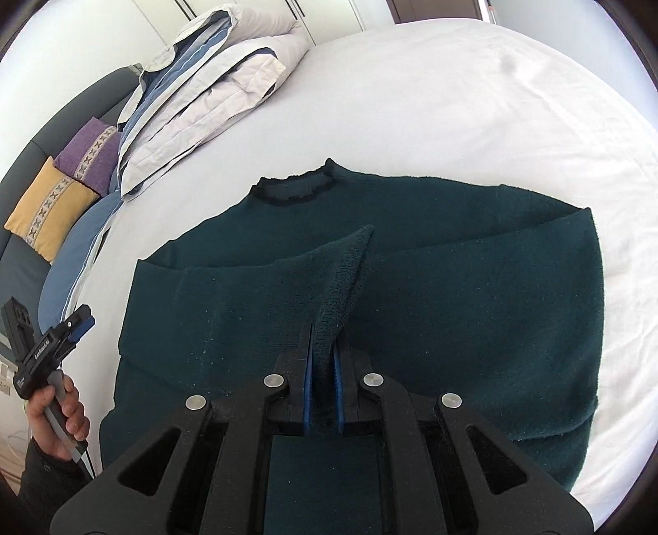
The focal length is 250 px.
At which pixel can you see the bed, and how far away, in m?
[452,103], 0.289 m

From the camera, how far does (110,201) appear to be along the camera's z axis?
2.612 feet

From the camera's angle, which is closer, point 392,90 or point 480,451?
point 480,451

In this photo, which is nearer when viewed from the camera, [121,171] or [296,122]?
[296,122]

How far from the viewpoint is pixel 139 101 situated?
65.5 centimetres

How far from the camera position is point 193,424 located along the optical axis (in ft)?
0.186

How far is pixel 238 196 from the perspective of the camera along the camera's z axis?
0.363 metres

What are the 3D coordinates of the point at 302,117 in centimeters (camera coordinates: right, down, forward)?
(-4.0, -28.2, 42.7)

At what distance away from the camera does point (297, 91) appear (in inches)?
20.78

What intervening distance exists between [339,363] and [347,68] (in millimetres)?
685

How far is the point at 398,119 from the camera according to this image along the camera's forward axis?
31.3 cm

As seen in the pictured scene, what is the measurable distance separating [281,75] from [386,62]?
302 mm

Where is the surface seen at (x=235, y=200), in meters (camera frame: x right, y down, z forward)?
(-0.134, -0.098, 0.362)

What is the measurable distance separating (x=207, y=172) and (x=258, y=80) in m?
0.287

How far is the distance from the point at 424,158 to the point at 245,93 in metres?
0.536

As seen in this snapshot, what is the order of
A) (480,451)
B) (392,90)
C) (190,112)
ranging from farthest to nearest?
(190,112) → (392,90) → (480,451)

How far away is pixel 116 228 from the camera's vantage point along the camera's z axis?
0.628 m

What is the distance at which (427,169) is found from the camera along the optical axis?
247 millimetres
